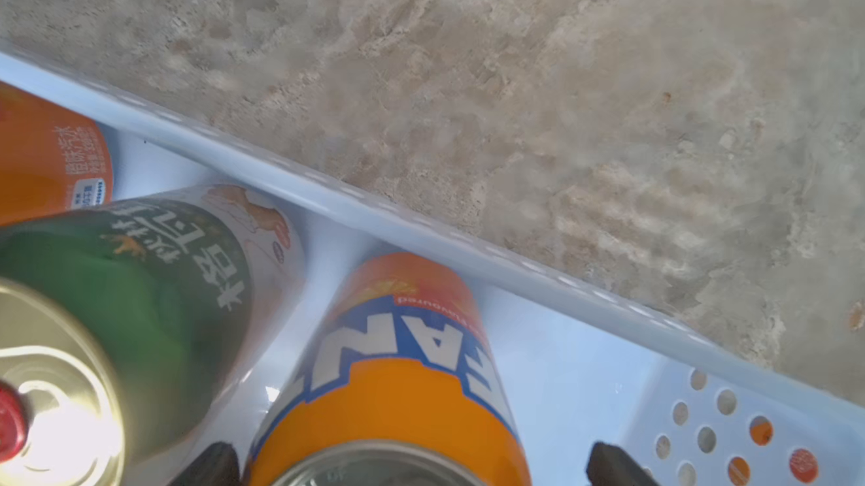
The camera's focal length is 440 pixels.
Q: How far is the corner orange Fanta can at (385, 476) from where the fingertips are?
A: 18 millimetres
